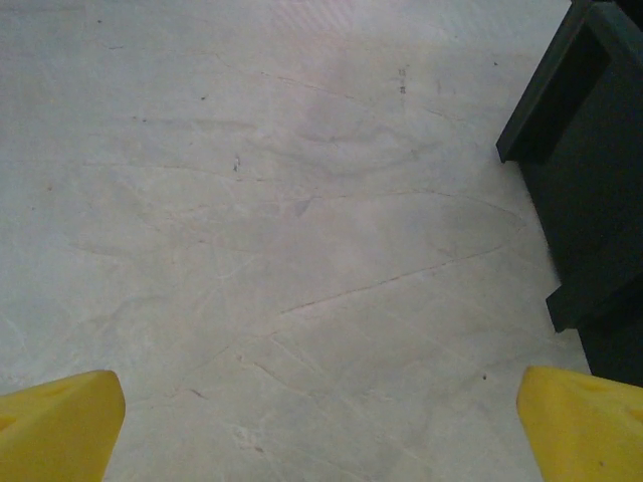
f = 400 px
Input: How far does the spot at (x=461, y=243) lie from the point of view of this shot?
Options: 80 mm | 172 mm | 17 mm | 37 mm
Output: 172 mm
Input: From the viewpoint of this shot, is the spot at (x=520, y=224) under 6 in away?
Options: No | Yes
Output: No
